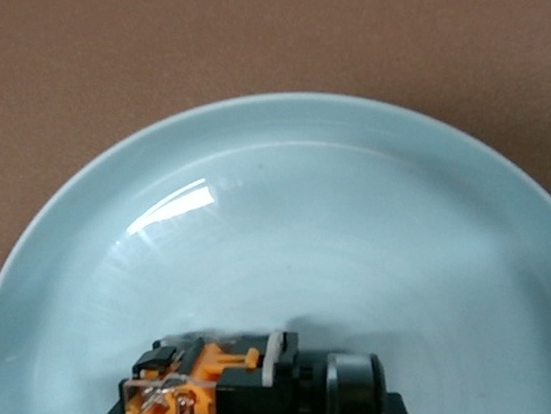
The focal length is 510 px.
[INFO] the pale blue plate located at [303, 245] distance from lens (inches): 5.8
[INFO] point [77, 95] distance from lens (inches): 6.1
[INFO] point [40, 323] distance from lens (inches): 5.9
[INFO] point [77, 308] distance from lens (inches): 6.0
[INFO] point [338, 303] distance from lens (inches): 5.8
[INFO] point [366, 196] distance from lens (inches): 5.6
